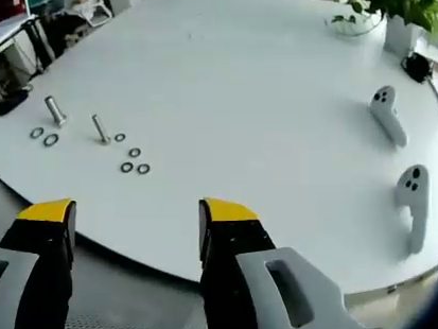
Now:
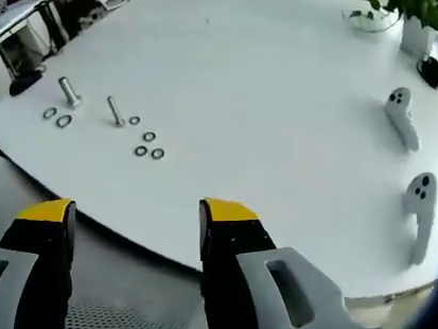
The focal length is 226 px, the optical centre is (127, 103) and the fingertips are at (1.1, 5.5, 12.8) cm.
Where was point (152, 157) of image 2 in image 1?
[138, 172]
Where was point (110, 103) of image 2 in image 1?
[96, 121]
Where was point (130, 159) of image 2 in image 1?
[117, 176]
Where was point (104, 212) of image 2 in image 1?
[94, 229]
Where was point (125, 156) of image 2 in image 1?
[112, 173]
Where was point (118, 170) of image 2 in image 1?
[105, 187]
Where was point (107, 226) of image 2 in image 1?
[98, 242]
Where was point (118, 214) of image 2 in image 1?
[108, 230]
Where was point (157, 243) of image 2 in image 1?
[148, 256]
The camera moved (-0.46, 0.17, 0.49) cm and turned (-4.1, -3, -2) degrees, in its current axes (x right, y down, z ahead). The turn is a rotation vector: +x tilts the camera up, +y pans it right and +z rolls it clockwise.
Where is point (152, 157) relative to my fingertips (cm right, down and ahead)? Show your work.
In image 1: (138, 172)
Lens distortion: small
Without the rotation = (138, 172) rotated by (4.1, 3, 2) degrees = (147, 155)
Disparity in x = 147 - 152 = -5 px, too small to triangulate
Depth ≈ 31.4 cm
Right of the camera ≈ 3.6 cm
Down from the camera ≈ 7.7 cm
Offset = (right, down, depth) - fingertips = (3.6, 7.7, 31.4) - (1.1, 5.5, 12.8) = (2.5, 2.2, 18.6) cm
Would closing now pinch that exact spot? no
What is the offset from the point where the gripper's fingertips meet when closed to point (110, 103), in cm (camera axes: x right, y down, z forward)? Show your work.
In image 1: (96, 121)
Lens distortion: small
Without the rotation = (96, 121) rotated by (4.1, 3, 2) degrees = (108, 104)
Disparity in x = 108 - 110 = -2 px, too small to triangulate
Depth ≈ 34.7 cm
Right of the camera = (x - centre x) · depth / focal length = (110 - 127) · 34.7 / 226 = -2.6 cm
Down from the camera = (y - centre y) · depth / focal length = (103 - 103) · 34.7 / 226 = 0.0 cm
Offset = (right, down, depth) - fingertips = (-2.6, 0.0, 34.7) - (1.1, 5.5, 12.8) = (-3.7, -5.5, 21.9) cm
Would closing now pinch that exact spot? no
